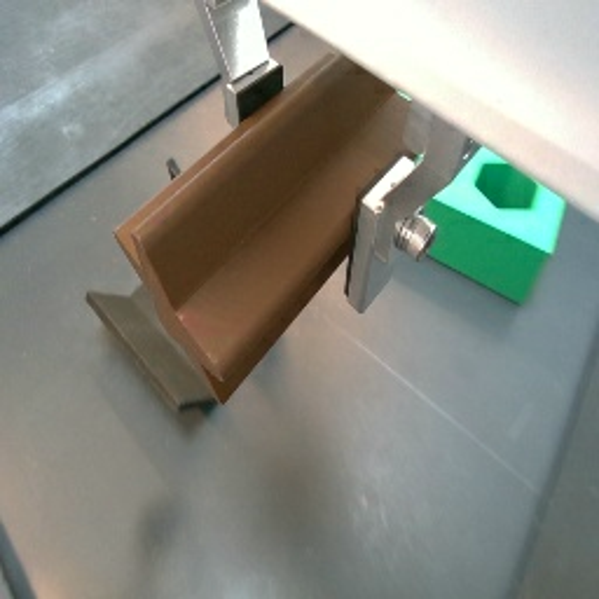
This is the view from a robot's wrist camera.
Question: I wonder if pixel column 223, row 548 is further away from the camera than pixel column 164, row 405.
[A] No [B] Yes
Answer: [A]

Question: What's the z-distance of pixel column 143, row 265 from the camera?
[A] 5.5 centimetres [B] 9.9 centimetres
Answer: [B]

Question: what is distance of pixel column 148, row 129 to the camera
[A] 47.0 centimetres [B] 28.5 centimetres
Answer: [A]

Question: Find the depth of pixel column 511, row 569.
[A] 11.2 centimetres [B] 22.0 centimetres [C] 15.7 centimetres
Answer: [B]

